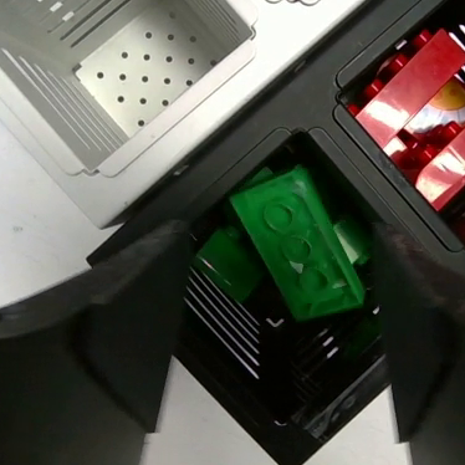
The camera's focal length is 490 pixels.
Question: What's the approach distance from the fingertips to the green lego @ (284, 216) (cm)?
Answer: 2.3 centimeters

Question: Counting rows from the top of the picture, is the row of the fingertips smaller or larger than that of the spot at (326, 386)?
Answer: smaller

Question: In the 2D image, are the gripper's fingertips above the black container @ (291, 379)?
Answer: yes

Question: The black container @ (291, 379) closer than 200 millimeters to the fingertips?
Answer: yes

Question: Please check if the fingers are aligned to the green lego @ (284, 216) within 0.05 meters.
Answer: yes

